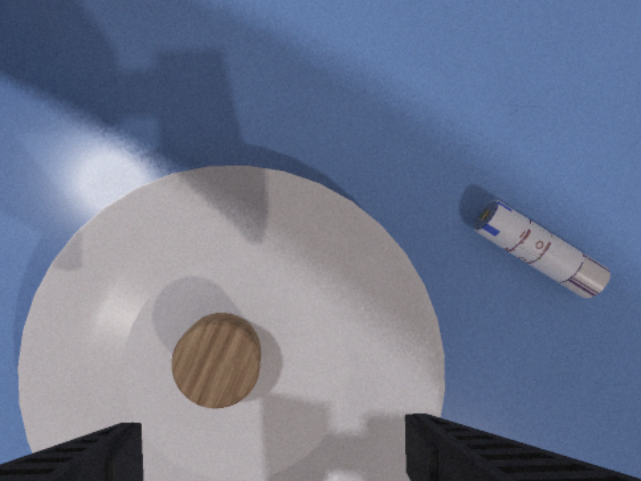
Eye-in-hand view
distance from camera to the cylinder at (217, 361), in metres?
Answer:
0.210 metres
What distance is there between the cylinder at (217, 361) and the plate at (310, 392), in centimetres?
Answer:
5.7 centimetres
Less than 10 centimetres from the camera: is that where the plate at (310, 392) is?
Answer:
no
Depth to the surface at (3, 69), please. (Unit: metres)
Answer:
0.233 metres
